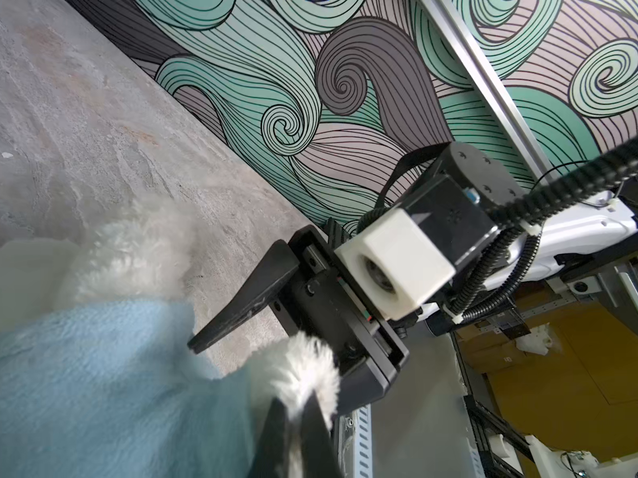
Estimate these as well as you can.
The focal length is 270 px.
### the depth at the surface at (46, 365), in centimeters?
approx. 8.2 centimeters

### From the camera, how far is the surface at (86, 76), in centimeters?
approx. 38.6 centimeters

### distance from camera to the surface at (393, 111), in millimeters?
approx. 583 millimeters

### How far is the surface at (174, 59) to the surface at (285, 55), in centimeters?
approx. 23.6 centimeters

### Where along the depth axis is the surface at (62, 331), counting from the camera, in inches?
approx. 3.5 inches

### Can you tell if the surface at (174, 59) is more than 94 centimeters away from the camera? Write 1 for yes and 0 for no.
0

